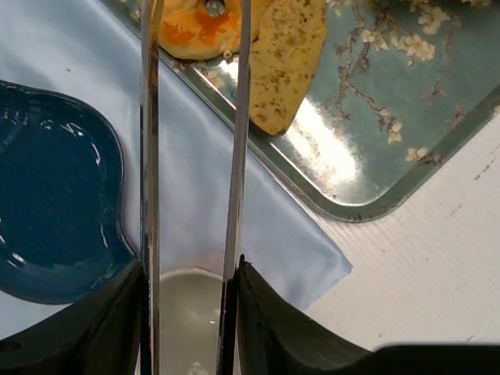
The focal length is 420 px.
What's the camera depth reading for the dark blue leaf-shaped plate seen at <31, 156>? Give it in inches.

About 13.1 inches.

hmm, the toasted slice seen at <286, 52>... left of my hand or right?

Right.

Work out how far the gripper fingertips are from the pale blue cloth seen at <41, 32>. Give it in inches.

About 11.5 inches.

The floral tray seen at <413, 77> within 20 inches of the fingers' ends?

Yes.

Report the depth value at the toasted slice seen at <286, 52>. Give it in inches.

About 11.5 inches.

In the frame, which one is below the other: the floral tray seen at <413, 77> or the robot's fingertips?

The robot's fingertips.

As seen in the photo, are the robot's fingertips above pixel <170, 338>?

Yes.

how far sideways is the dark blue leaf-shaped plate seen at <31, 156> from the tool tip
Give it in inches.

Left 5.3 inches.

